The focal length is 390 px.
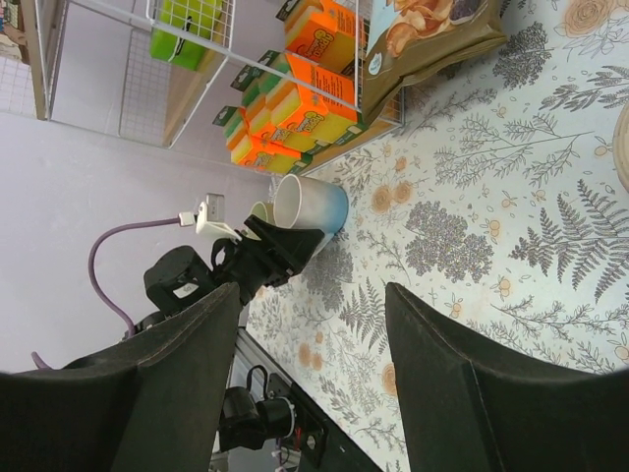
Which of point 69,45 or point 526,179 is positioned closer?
point 526,179

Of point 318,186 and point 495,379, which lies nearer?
point 495,379

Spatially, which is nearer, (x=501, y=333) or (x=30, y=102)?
(x=501, y=333)

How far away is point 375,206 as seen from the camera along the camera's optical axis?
1.788 feet

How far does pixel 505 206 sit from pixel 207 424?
360 mm

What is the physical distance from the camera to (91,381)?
2.05 inches

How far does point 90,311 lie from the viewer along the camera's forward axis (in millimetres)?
759

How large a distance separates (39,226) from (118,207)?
0.135 metres

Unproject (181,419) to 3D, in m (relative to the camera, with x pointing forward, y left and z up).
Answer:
(0.085, 0.030, -0.040)

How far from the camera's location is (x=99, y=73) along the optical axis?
0.702 m

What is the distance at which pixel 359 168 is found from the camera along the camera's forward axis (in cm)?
58.7

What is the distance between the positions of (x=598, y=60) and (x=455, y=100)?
0.145 meters

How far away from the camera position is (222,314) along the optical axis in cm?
12.0

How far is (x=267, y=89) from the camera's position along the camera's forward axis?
53.4 centimetres

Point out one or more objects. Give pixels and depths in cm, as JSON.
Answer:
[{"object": "flowered cloth", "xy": [472, 226], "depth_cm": 40.9}]

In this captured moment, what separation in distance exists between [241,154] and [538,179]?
448mm

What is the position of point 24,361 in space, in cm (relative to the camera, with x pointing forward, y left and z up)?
(71.6, 54.6, -22.7)

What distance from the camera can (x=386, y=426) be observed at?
1.586ft
